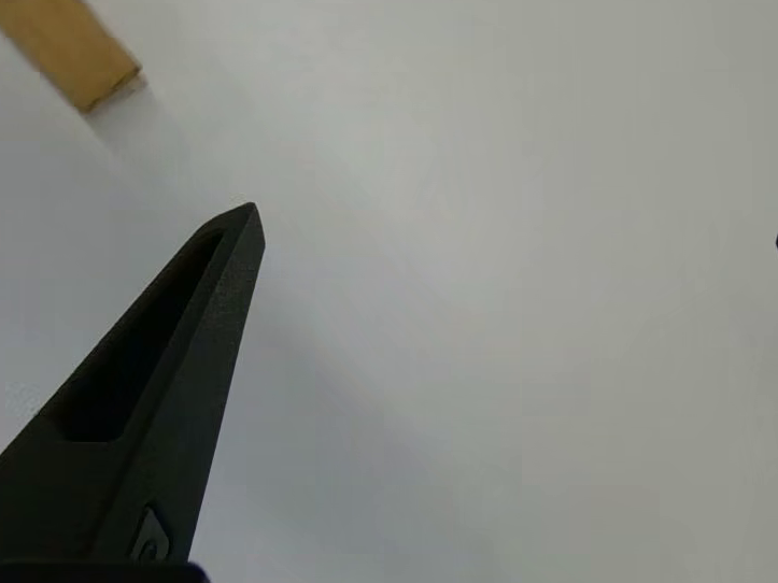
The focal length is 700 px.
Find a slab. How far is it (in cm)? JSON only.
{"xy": [53, 27], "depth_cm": 28.4}
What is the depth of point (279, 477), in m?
0.371
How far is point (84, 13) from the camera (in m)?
0.287
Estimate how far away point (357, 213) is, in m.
0.374
